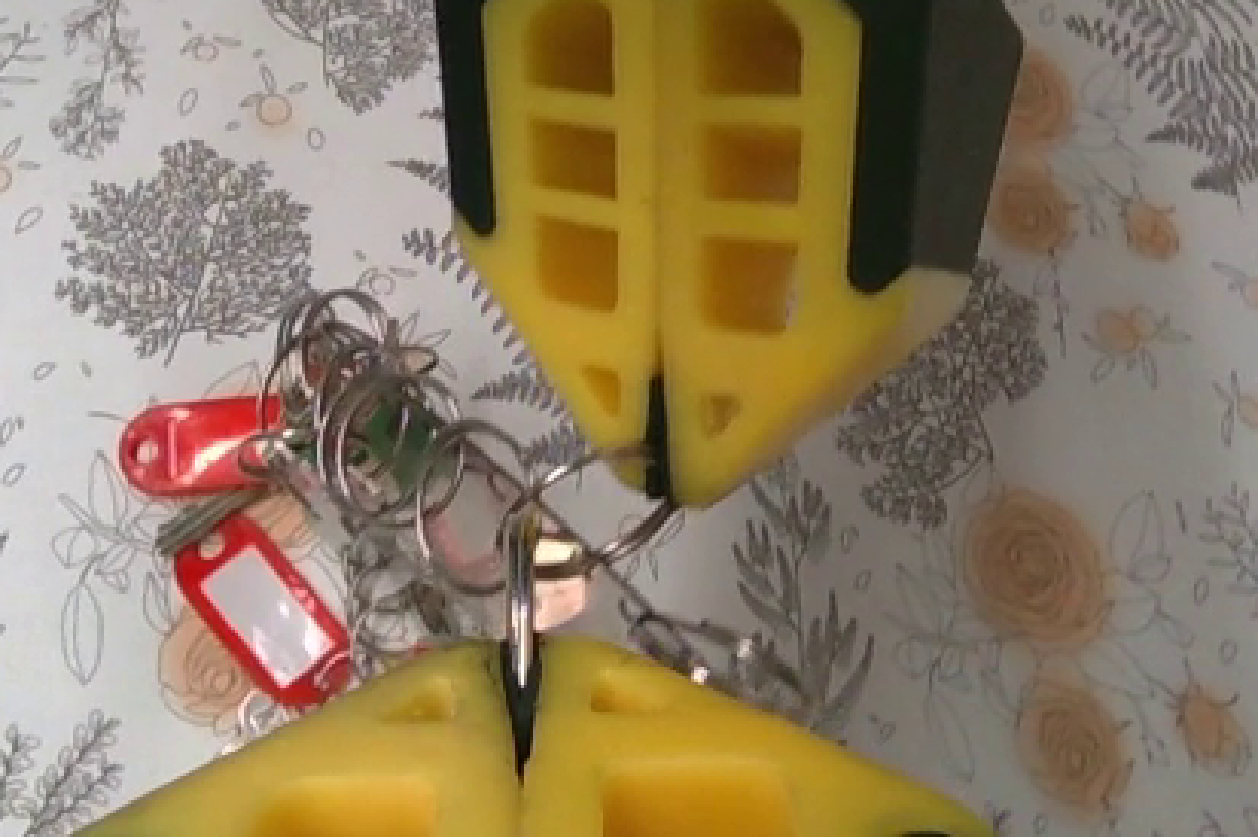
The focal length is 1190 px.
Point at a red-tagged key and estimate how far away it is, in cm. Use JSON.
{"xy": [239, 579], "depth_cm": 26.4}
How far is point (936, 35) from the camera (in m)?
0.10
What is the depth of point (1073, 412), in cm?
32.1
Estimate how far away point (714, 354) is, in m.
0.12
